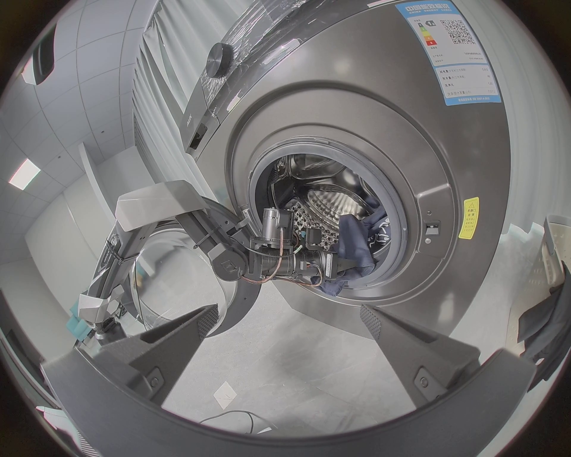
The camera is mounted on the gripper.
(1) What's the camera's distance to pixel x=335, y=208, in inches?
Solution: I'd say 22.3 in.
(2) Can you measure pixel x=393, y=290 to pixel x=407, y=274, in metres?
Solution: Straight line: 0.059 m.
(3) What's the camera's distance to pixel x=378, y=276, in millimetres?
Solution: Maybe 248 mm.
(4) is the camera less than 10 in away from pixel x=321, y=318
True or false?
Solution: False.
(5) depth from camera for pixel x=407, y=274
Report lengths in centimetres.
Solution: About 21.2 cm from the camera.
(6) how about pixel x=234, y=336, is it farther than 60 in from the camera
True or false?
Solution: False.
